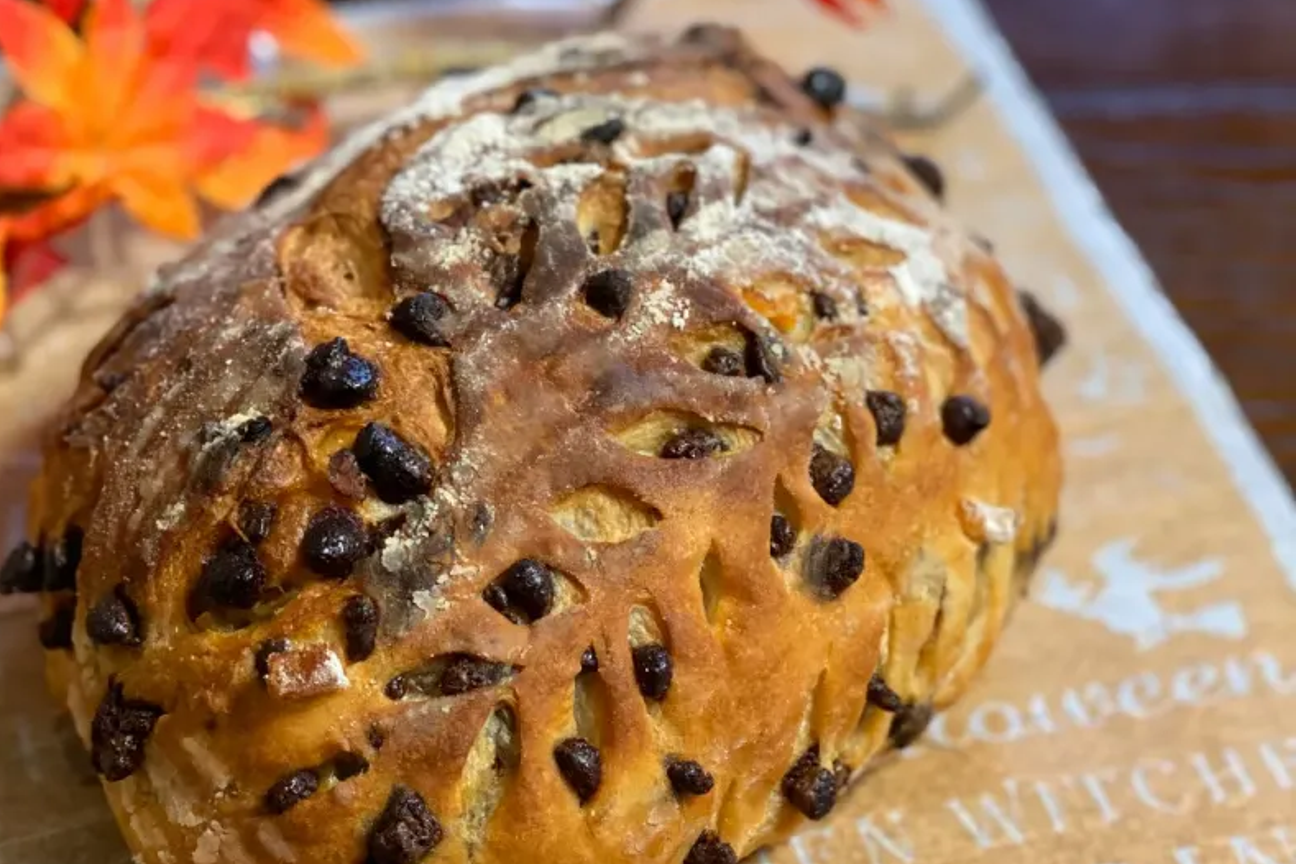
Depth-wise, which is further back, the orange maple leaf at pixel <117, 115> or the chocolate chip bread at pixel <539, 514>?
=> Measured from the camera, the farther of the orange maple leaf at pixel <117, 115> and the chocolate chip bread at pixel <539, 514> is the orange maple leaf.
Depth-wise, which is further back, point <434, 820> or point <1084, 40>?
=> Measured from the camera, the farther of point <434, 820> and point <1084, 40> is point <1084, 40>.
Need depth of point <748, 165> from the camera. Roughly is fine.
=> In camera coordinates, point <748, 165> has a depth of 50 centimeters.
What's the as-the-crow-flies distance from the chocolate chip bread at pixel <539, 514> to the orange maple leaf at pixel <117, 115>? Roughly is fine.
=> From the chocolate chip bread at pixel <539, 514> to the orange maple leaf at pixel <117, 115> it is 14 centimeters.
From where this photo was taken, how far away is point <117, 748>? Roughly is fine.
=> Point <117, 748> is at a depth of 46 centimeters.
